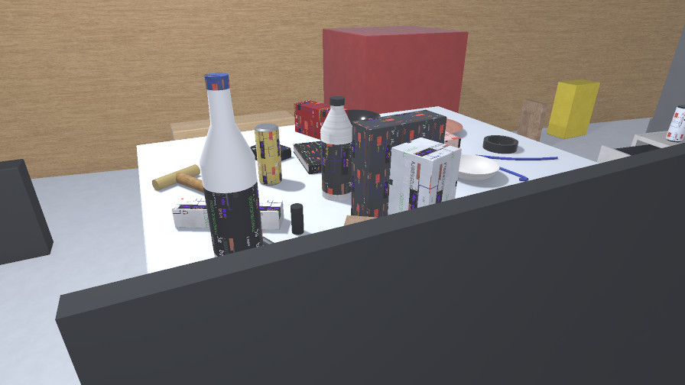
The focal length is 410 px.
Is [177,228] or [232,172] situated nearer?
[232,172]

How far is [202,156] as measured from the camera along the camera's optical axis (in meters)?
0.551

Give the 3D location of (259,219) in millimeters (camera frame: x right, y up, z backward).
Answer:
(-124, -41, -612)

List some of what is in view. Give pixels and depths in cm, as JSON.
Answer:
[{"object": "bowl", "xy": [476, 167], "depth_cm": 101.4}, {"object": "bottle", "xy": [228, 176], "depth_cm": 54.6}]

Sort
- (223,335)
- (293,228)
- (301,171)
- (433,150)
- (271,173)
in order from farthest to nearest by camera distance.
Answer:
(301,171), (271,173), (293,228), (433,150), (223,335)

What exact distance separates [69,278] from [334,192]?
1.617 m

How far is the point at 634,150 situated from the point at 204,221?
1.705m

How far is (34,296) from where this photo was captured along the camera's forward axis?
5.701 feet

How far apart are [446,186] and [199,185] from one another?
1.774ft

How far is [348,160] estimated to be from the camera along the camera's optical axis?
2.731 feet

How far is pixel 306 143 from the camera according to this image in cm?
112.9

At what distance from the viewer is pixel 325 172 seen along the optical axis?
2.776ft

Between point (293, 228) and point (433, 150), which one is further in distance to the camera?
point (293, 228)

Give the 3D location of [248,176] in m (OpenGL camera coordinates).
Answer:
(-0.130, 0.023, -0.563)

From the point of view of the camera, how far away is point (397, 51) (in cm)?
209.8

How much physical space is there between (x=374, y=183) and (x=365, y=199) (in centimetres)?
3.6

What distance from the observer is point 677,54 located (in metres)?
2.058

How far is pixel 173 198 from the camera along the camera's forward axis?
2.872 ft
